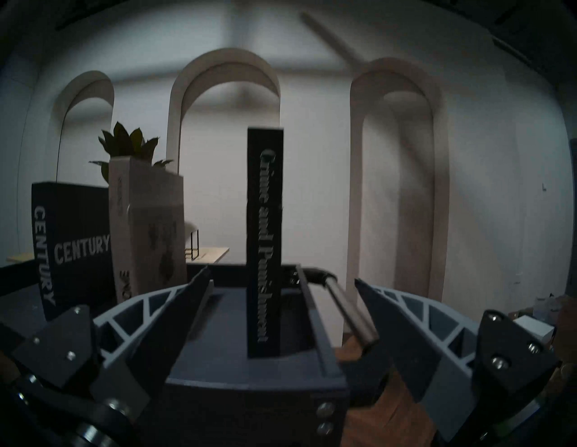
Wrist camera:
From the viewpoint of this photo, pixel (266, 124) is 1.66 m away.
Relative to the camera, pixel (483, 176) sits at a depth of 1.56 m.
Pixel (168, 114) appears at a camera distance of 1.46 m.
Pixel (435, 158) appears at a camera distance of 1.62 m.
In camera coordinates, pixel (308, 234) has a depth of 1.51 m.
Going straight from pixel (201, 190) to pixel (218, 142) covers 0.40 m.
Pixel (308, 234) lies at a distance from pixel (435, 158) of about 1.20 m.
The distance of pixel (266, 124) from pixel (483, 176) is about 1.82 m.
